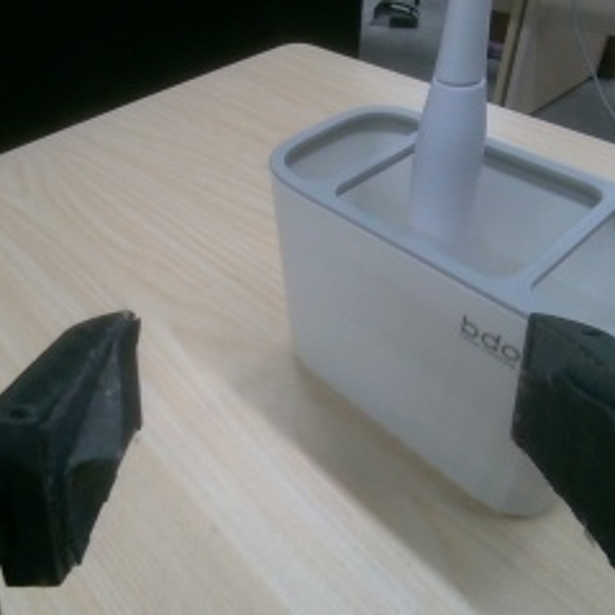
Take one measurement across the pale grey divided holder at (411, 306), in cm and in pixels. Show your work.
Actual size: about 12.6 cm
Edges: (358, 403), (535, 157)
Size in pixels = sqrt((535 - 358)^2 + (403 - 157)^2) = 303 px
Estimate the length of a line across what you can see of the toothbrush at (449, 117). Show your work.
Actual size: about 2.1 cm
Edges: (423, 113), (486, 124)
Size in pixels = sqrt((486 - 423)^2 + (124 - 113)^2) = 64 px
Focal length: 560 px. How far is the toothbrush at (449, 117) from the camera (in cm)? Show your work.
Distance from the camera = focal length * actual size / size in pixels = 560 * 2.1 / 64 = 18.4 cm
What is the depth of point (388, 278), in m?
0.190
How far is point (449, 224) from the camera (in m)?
0.201
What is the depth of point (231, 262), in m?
0.354
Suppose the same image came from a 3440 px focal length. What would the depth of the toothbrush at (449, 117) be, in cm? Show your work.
Distance from the camera = focal length * actual size / size in pixels = 3440 * 2.1 / 64 = 112.9 cm
